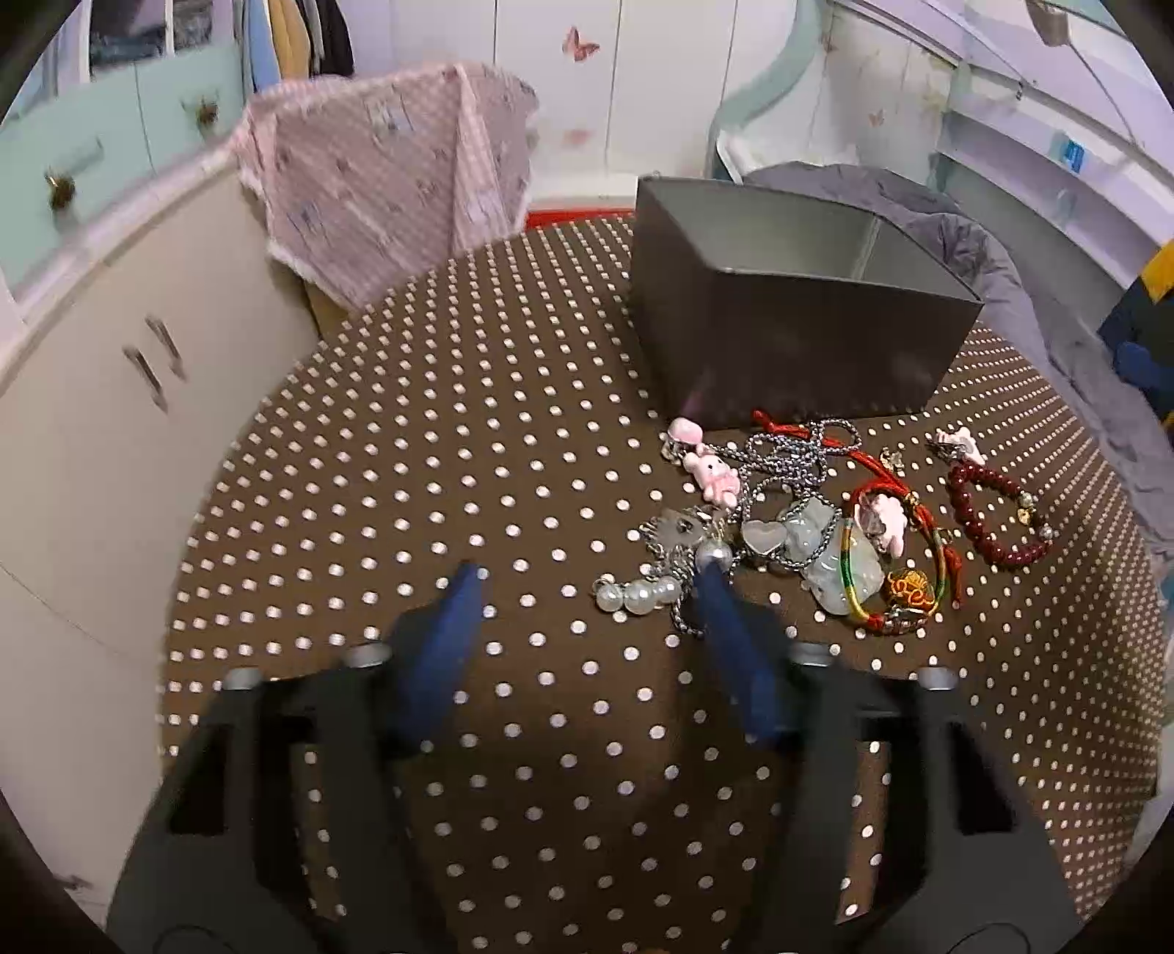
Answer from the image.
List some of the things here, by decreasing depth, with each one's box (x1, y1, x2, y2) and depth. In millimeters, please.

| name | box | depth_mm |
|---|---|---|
| pink patterned cloth | [230, 64, 537, 310] | 702 |
| pink pig charm | [682, 444, 740, 509] | 146 |
| pink pig charm | [854, 494, 908, 560] | 138 |
| silver chain necklace | [591, 419, 861, 637] | 135 |
| dark brown box | [630, 177, 982, 429] | 127 |
| colorful braided bracelet | [840, 478, 960, 635] | 115 |

